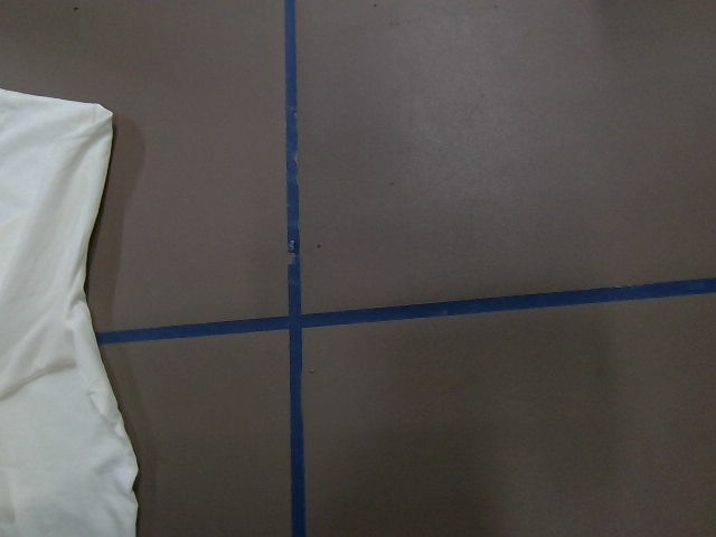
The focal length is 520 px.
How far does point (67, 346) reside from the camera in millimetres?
413

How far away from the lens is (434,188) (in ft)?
1.299

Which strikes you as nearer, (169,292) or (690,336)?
(690,336)

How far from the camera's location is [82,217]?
433 millimetres

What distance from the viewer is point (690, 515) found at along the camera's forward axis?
321mm

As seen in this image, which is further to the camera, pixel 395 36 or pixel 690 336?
pixel 395 36

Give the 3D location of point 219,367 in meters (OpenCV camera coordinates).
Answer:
(-0.106, 0.077, 0.394)

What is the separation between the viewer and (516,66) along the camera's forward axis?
1.335 feet

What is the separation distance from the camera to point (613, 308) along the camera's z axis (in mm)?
355

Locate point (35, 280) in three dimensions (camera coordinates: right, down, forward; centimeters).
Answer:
(-26.8, 1.1, 42.7)

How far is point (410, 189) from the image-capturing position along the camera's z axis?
0.399m

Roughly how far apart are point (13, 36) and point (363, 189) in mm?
392

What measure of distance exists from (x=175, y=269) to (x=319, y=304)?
125 millimetres

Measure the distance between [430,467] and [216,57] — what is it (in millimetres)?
381

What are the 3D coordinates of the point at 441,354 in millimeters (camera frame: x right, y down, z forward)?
(58, 62, 368)

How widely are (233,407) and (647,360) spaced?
11.49 inches

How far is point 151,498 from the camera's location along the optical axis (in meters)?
0.381

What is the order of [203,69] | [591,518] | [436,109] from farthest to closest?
[203,69], [436,109], [591,518]

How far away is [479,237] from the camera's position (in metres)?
0.382

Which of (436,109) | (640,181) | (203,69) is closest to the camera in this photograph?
(640,181)

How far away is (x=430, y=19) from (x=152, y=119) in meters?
0.253

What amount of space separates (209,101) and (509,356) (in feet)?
1.064

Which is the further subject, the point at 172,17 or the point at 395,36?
the point at 172,17
